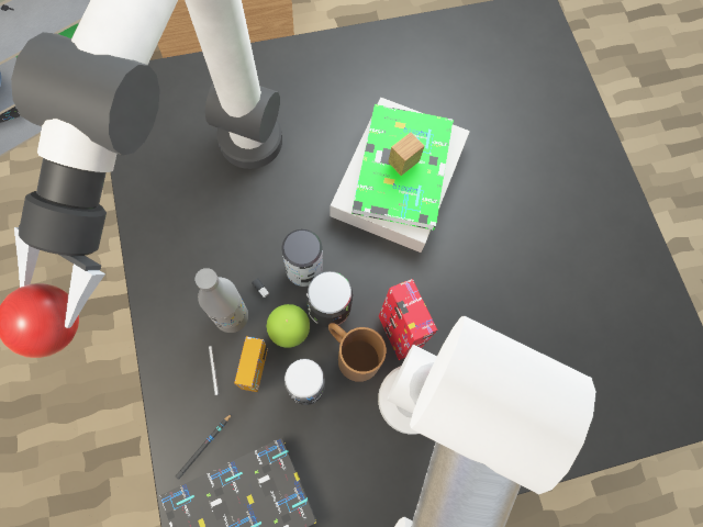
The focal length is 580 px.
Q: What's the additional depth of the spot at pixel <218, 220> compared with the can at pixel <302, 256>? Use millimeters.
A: about 144 mm
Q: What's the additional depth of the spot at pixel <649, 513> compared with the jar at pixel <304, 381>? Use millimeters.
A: about 847 mm
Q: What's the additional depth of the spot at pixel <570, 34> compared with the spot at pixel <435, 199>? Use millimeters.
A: about 218 mm
